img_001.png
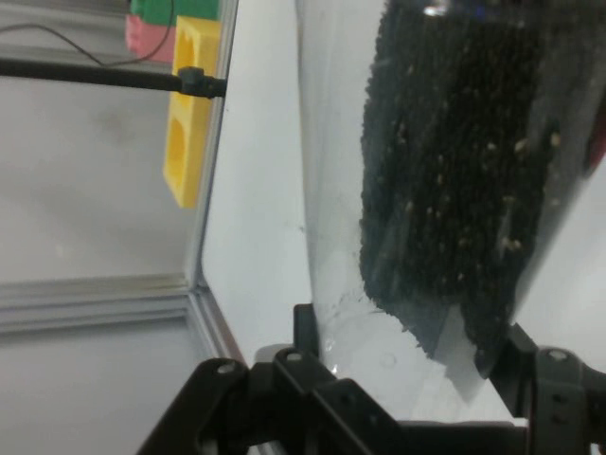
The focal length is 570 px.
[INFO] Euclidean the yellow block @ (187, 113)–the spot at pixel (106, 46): 1.841 m
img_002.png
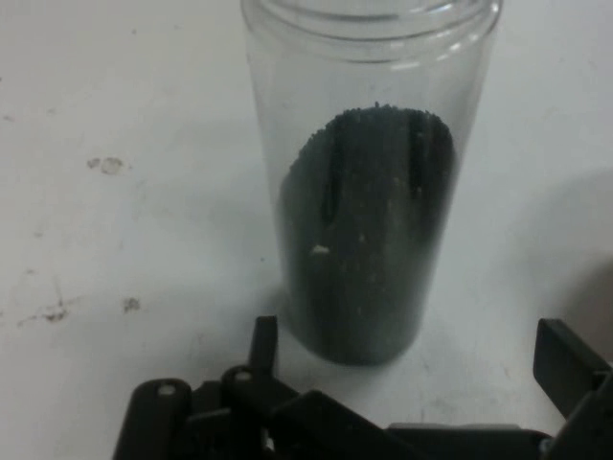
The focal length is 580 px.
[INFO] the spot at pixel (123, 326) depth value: 0.277 m
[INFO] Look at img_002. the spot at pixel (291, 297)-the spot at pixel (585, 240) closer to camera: the spot at pixel (291, 297)
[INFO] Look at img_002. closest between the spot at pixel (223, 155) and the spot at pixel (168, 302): the spot at pixel (168, 302)
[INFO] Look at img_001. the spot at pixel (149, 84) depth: 0.750 m
